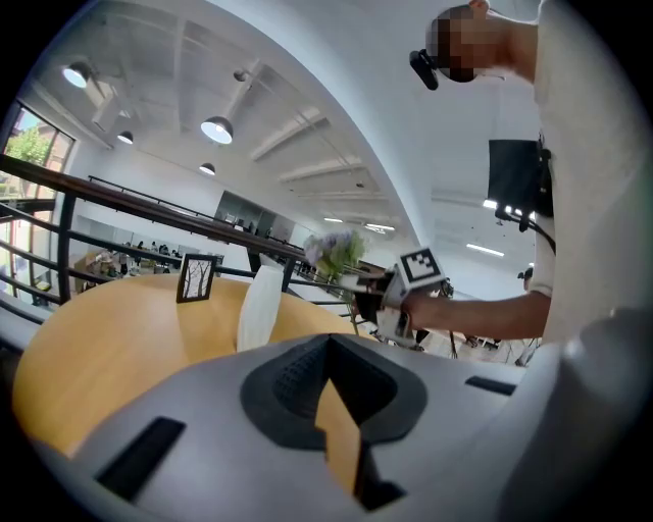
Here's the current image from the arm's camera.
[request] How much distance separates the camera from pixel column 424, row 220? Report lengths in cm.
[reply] Its depth is about 327.8cm.
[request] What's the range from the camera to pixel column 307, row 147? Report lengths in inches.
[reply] Looks like 135.4in.
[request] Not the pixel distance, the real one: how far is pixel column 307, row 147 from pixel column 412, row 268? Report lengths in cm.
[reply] Looks like 441.6cm.
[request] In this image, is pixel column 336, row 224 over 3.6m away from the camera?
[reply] Yes.
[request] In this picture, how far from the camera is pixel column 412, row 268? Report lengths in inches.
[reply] Maybe 9.0in.
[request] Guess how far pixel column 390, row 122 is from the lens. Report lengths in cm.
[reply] Its depth is about 133.7cm.
